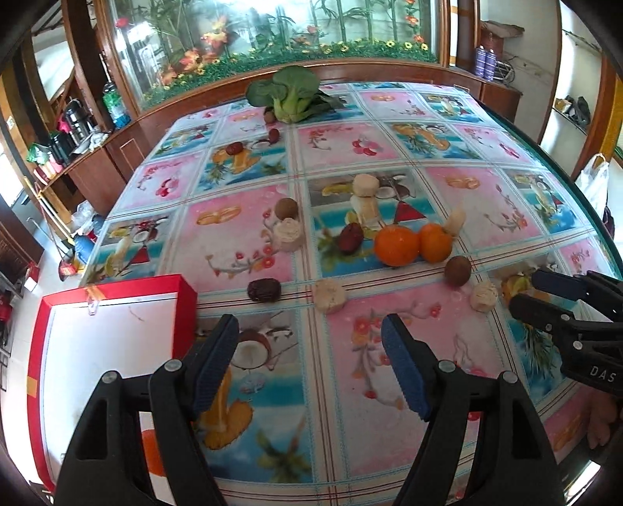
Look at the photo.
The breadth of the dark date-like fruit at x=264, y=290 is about 2.6 cm.
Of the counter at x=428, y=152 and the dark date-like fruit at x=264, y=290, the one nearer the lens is the dark date-like fruit.
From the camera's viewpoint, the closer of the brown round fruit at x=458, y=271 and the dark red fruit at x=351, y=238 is the brown round fruit.
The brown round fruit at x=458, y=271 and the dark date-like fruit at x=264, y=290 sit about 14.6 cm from each other.
